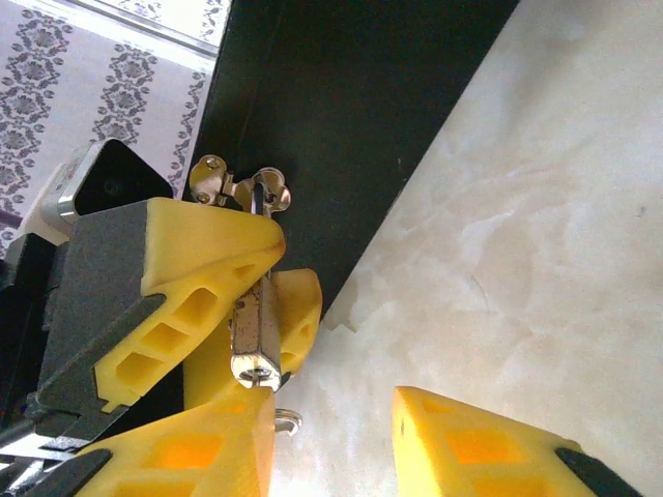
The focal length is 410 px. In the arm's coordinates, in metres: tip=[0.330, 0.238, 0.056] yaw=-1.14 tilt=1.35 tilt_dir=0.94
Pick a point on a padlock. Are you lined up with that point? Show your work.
Padlock: pixel (255, 329)
Going straight down, the gripper lands at: (487, 421)
Error right in the image ≈ -0.015 m
Error up in the image ≈ 0.021 m
Image right, in the arm's axes = (cos(yaw), sin(yaw)) = (cos(-1.14), sin(-1.14)) = (0.418, -0.909)
Image up, in the arm's axes = (-sin(yaw), cos(yaw)) = (0.909, 0.418)
Move = error right × image right + error up × image up = -0.015 × (0.418, -0.909) + 0.021 × (0.909, 0.418) = (0.013, 0.022) m
Goal = tip + move = (0.330, 0.238) + (0.013, 0.022) = (0.343, 0.260) m
Length of the move = √(0.013² + 0.022²) = 0.026 m
Lined up (within 0.02 m)? 0.026 ≥ 0.02, so no
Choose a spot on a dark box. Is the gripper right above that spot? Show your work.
Dark box: pixel (342, 114)
Going straight down, the gripper lands at: (487, 421)
Error right in the image ≈ 0.002 m
Error up in the image ≈ 0.101 m
Image right, in the arm's axes = (cos(yaw), sin(yaw)) = (cos(-1.14), sin(-1.14)) = (0.418, -0.909)
Image up, in the arm's axes = (-sin(yaw), cos(yaw)) = (0.909, 0.418)
Move = error right × image right + error up × image up = 0.002 × (0.418, -0.909) + 0.101 × (0.909, 0.418) = (0.093, 0.040) m
Goal = tip + move = (0.330, 0.238) + (0.093, 0.040) = (0.423, 0.278) m
Length of the move = √(0.093² + 0.040²) = 0.101 m
Lined up (within 0.02 m)? 0.101 ≥ 0.02, so no
